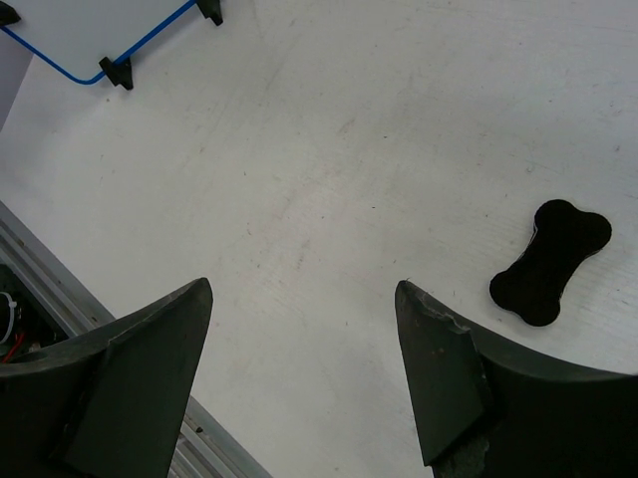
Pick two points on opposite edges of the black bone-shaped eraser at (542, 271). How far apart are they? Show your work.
True size ≈ 6.8 cm
Endpoints: (516, 313), (582, 211)
Size in the image = √((582 - 516)² + (313 - 211)²) = 121 px
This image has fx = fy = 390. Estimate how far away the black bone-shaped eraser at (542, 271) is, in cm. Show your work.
Distance from the camera = focal length · true size / size in the image = 390 · 6.8 / 121 = 21.9 cm
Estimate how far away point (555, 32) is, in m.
0.258
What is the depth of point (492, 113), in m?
0.269
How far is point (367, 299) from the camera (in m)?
0.290
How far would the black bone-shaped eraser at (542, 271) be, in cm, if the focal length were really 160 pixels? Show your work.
Distance from the camera = focal length · true size / size in the image = 160 · 6.8 / 121 = 9.0 cm
